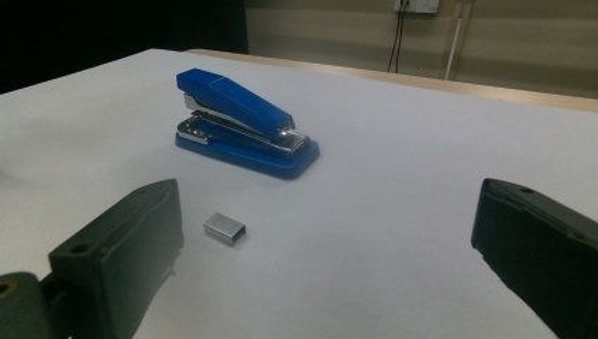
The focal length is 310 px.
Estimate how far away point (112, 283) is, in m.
0.059
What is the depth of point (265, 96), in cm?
37.2
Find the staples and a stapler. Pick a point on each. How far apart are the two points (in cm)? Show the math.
Staples: pixel (223, 228), depth ~ 18.9 cm
Stapler: pixel (243, 123), depth ~ 24.7 cm
Offset across the image ~ 7.3 cm
Depth offset = 24.7 - 18.9 = 5.8 cm
Distance = sqrt(offset across the image**2 + depth offset**2) = sqrt(7.3**2 + 5.8**2) = 9.3 cm
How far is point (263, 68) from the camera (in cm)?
46.0
